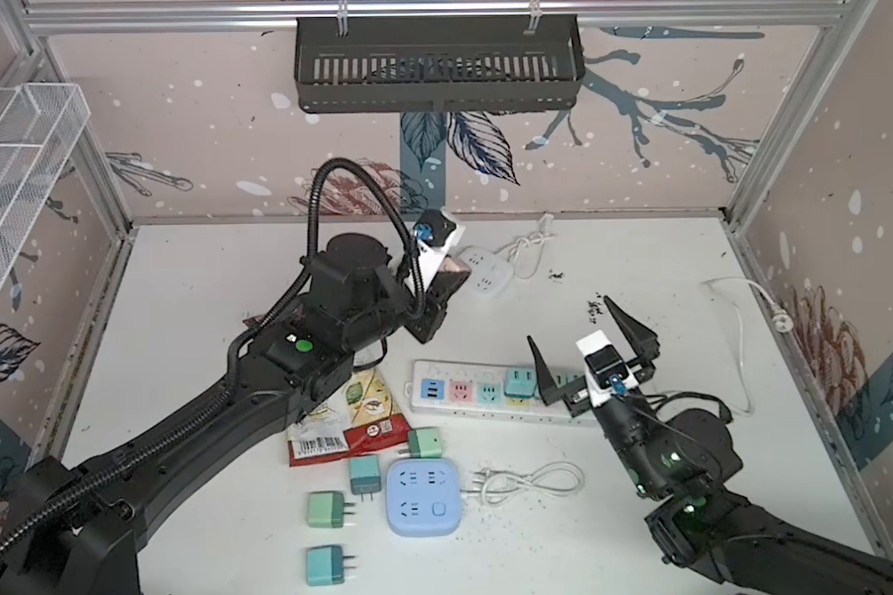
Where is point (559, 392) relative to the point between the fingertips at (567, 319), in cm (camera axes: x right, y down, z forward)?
-2.4, 7.4, -6.0
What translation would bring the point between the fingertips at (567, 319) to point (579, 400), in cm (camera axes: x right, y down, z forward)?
-0.3, 8.3, -6.1
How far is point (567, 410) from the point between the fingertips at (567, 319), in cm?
11.0
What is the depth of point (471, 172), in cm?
121.3
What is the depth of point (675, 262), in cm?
116.3
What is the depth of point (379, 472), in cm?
89.6
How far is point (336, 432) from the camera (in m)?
0.94
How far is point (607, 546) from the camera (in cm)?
85.6
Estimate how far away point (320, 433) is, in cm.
92.8
